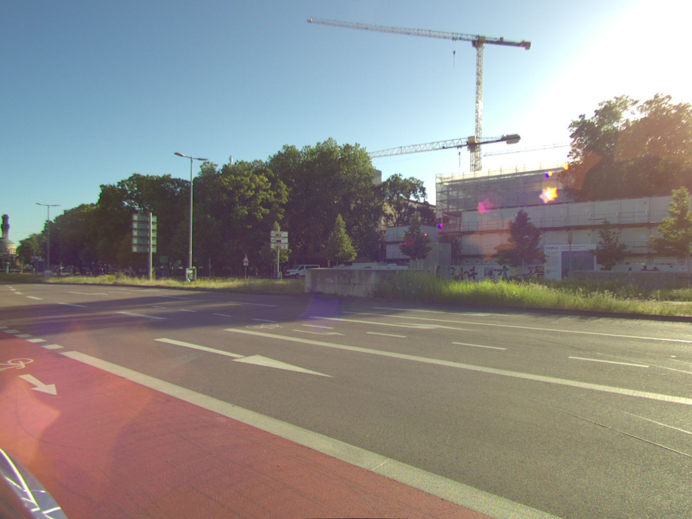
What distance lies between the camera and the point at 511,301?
13.0 meters

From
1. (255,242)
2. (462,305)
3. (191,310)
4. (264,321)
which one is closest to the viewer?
(264,321)

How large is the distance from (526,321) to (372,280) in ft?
23.2

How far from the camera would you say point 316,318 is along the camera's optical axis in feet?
37.9

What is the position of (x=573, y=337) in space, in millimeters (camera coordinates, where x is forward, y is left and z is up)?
(8142, -4355, -1443)

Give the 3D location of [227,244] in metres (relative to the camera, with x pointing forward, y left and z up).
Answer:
(61.14, 16.63, 2.03)

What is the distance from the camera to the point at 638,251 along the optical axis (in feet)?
136

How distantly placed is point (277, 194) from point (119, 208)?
30.7 m

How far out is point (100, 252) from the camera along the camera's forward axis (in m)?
77.7

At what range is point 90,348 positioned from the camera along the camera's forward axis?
26.7 ft

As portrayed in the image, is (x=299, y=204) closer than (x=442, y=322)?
No

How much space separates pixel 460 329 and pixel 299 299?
380 inches

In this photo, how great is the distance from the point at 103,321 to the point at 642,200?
4694cm

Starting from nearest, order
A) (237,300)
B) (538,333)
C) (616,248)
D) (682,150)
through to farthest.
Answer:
(538,333), (237,300), (616,248), (682,150)

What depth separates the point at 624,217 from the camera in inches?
1672

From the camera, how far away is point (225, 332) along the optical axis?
31.9 ft

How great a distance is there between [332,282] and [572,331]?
10529 mm

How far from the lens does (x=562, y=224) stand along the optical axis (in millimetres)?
46184

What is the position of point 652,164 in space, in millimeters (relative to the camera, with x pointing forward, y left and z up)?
(54293, -39397, 11894)

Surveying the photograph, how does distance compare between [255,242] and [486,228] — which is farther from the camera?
[255,242]

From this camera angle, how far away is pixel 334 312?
13071 mm

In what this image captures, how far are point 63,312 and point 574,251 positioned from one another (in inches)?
1733

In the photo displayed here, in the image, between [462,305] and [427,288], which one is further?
[427,288]
